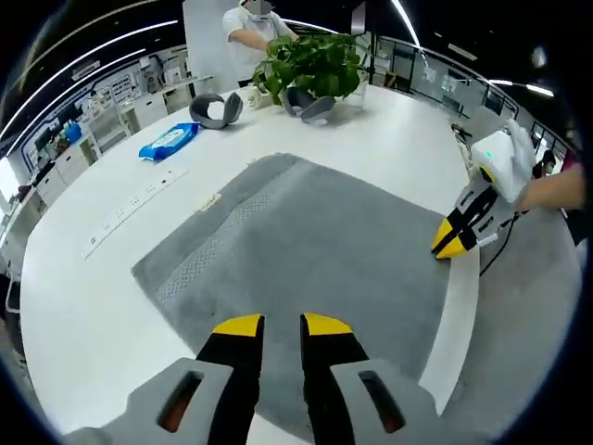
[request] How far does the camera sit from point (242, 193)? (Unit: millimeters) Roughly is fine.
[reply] It's about 305 mm away.
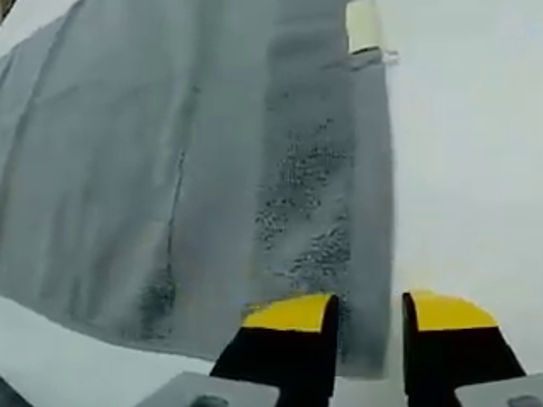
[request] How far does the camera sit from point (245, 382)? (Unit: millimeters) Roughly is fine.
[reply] It's about 75 mm away.
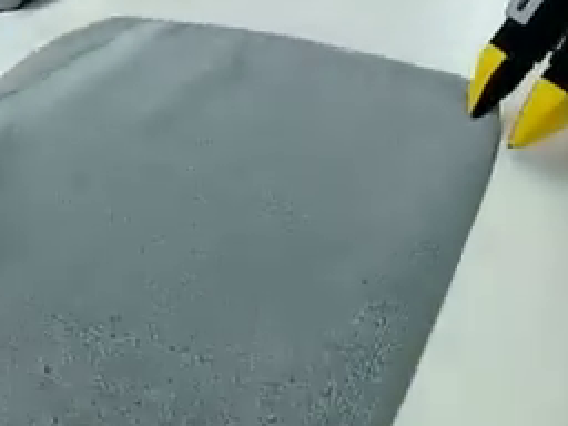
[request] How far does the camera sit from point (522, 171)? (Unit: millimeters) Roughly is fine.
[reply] It's about 243 mm away.
